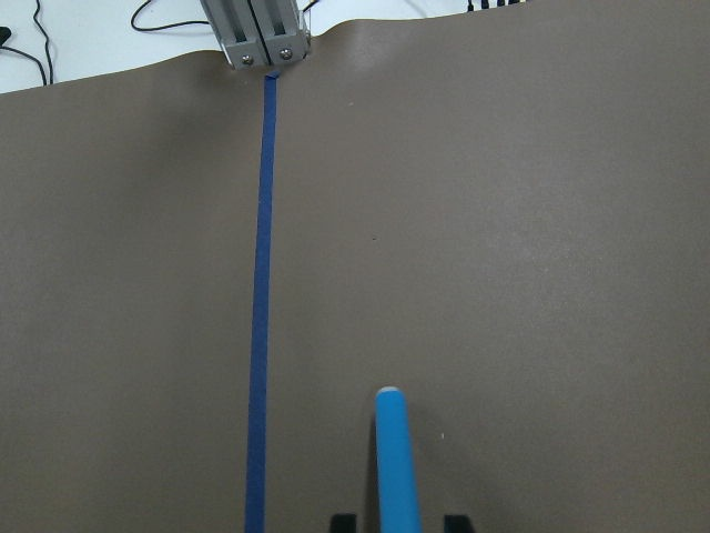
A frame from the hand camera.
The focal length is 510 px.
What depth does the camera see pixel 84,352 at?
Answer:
322 mm
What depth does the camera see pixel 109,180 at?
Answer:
396 mm
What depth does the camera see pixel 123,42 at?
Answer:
677 mm
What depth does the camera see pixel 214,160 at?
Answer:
389 mm
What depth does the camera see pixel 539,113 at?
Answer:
363 mm
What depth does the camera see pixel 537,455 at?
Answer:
253 mm
